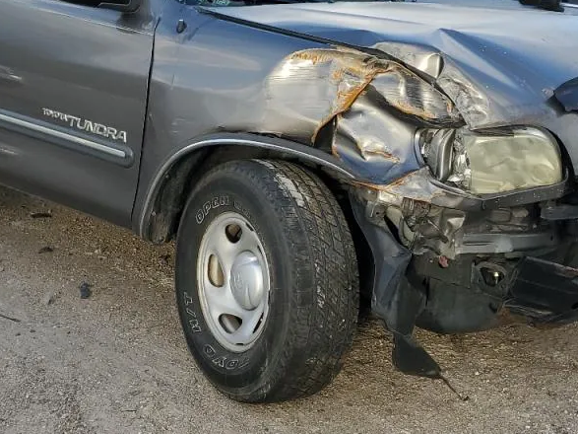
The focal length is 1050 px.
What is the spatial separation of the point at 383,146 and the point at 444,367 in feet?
4.11

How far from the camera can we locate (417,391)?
3925 millimetres

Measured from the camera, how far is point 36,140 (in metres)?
4.19

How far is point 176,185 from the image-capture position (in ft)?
12.6

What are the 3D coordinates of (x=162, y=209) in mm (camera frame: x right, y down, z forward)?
(-469, -27, 3900)

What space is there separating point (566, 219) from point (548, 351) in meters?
1.02

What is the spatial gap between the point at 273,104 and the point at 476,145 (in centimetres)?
66

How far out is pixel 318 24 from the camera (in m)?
3.53

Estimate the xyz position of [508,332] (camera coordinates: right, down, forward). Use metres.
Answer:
(0.90, 0.47, 4.45)

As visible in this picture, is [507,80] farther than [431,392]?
No

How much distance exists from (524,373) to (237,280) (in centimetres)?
123

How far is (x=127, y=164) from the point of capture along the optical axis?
153 inches

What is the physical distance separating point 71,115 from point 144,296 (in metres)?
0.99

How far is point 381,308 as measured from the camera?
337cm

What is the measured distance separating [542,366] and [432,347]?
1.38 ft

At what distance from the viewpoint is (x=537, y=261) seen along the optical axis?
3.36 m

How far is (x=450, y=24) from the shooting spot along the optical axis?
11.9 feet

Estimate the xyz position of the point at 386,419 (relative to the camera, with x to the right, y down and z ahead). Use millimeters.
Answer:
(332, 696, 3703)

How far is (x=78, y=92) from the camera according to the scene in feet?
13.1
